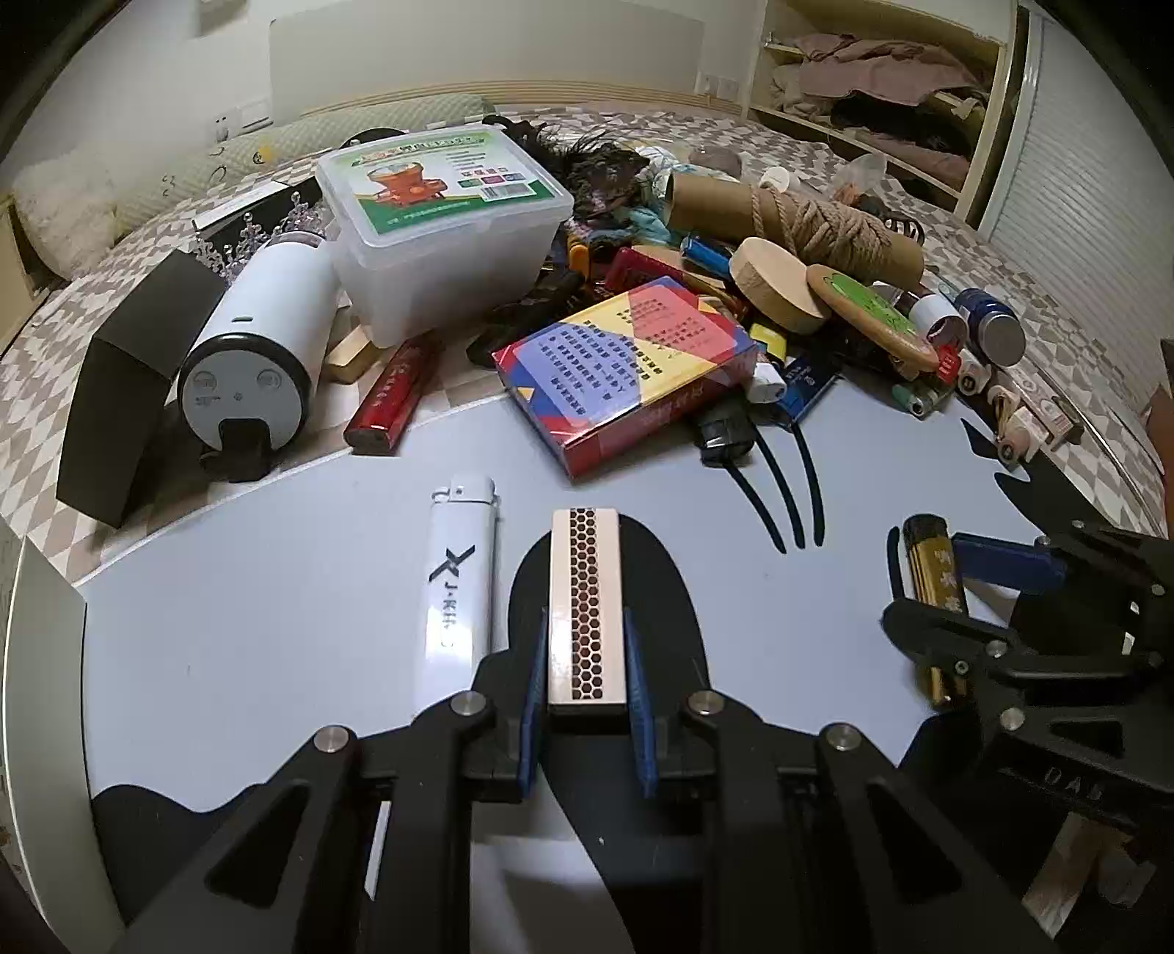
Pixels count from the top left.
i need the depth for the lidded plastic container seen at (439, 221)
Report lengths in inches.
About 5.6 inches.

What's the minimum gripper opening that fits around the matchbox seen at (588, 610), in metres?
About 0.018 metres.

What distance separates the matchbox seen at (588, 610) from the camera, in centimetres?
About 10.9 centimetres.

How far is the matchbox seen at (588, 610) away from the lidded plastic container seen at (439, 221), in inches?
About 5.9 inches.

